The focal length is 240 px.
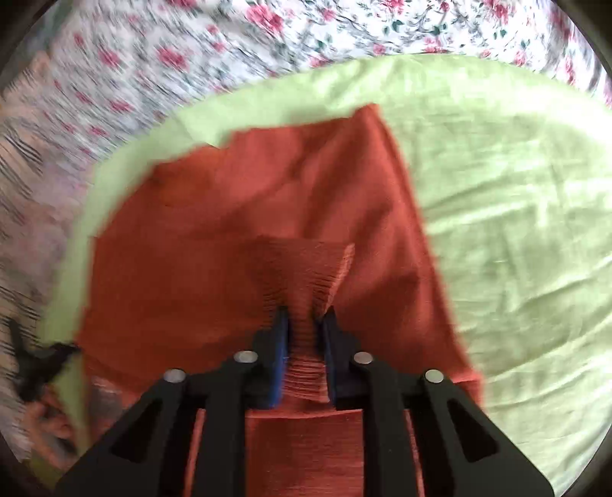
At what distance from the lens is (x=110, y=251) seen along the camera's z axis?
0.218 metres

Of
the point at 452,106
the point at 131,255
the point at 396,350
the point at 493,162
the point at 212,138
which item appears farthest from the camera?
the point at 212,138

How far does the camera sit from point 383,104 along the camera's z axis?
0.618 ft

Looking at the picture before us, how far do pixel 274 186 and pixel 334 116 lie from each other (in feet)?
0.333

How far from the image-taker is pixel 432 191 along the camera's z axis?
0.491ft

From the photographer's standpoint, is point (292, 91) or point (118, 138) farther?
point (118, 138)

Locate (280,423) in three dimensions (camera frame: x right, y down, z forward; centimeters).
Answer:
(-1.5, 10.7, 12.0)

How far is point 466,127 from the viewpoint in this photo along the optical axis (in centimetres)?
15.0

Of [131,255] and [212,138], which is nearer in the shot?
[131,255]

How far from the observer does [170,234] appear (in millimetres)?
205

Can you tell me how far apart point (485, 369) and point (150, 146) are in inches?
19.45

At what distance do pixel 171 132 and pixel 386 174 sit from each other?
330mm

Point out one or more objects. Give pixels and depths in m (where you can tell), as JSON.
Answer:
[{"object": "ribbed cuff", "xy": [306, 275]}, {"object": "green sheet", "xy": [516, 190]}, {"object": "sweater", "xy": [249, 229], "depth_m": 0.182}]

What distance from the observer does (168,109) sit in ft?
0.959

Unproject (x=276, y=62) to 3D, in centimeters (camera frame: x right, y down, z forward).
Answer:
(-3.5, -24.2, 22.3)

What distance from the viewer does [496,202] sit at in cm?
12.7

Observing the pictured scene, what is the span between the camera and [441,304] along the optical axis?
11.8 cm

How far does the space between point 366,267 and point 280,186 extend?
0.099 meters
